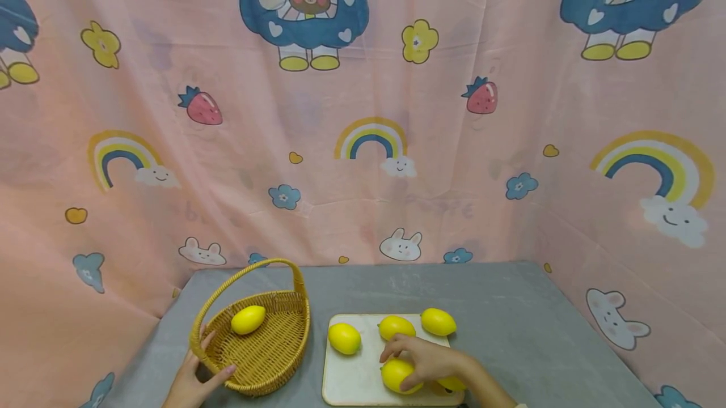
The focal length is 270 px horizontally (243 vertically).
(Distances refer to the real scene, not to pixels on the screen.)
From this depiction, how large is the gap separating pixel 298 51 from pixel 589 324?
905 mm

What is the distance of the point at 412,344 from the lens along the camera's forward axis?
468 millimetres

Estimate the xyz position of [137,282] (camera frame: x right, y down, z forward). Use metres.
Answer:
(-0.450, 0.182, 0.574)

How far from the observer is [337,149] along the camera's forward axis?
0.667 metres

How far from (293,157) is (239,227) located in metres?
0.262

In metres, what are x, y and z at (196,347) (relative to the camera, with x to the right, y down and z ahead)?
(-0.244, 0.248, 0.429)

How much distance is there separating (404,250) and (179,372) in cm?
58.1

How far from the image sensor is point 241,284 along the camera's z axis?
2.497 ft

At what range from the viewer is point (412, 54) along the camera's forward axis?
562 millimetres

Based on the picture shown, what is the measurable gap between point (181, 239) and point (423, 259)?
0.684m

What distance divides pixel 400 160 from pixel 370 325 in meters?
0.437

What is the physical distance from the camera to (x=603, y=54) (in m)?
0.504

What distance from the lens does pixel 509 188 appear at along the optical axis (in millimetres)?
701

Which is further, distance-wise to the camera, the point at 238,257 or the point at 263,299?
the point at 238,257

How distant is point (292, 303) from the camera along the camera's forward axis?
0.668 meters

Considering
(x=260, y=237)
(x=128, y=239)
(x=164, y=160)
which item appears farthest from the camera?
(x=260, y=237)

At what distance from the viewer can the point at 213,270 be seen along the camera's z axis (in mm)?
803

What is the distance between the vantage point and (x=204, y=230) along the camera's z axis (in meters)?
0.734

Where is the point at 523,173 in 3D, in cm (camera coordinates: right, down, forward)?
(42.8, -8.5, 68.8)

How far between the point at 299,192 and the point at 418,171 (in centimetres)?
30.8

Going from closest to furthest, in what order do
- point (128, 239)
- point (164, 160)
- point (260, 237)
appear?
1. point (128, 239)
2. point (164, 160)
3. point (260, 237)

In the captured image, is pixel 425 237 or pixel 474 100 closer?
pixel 474 100

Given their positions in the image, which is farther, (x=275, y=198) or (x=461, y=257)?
(x=461, y=257)
